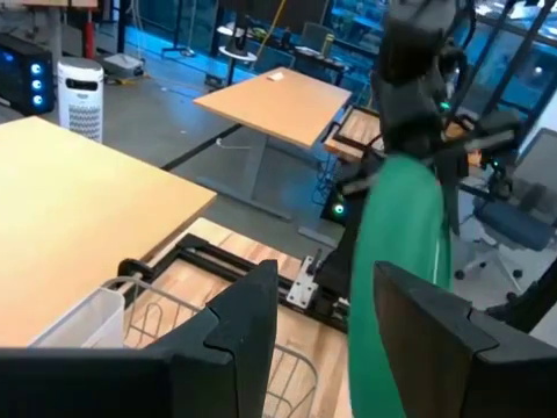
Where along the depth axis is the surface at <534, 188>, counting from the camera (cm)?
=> Around 282 centimeters.
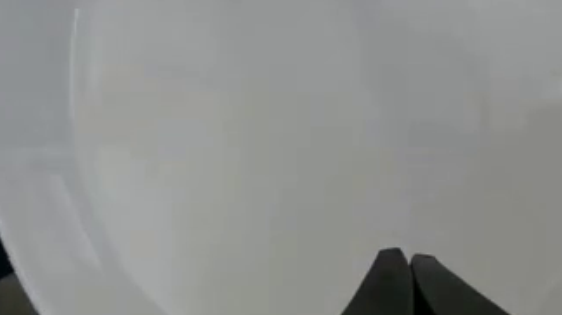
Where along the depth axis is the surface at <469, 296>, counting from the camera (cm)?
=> Around 8 centimeters.
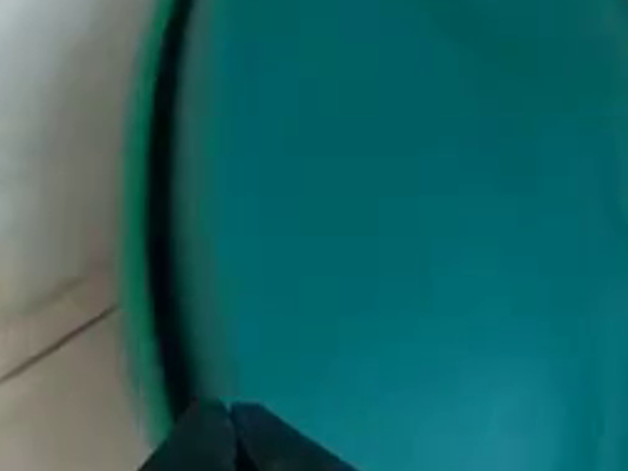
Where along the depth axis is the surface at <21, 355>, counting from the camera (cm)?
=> Around 20 centimeters.
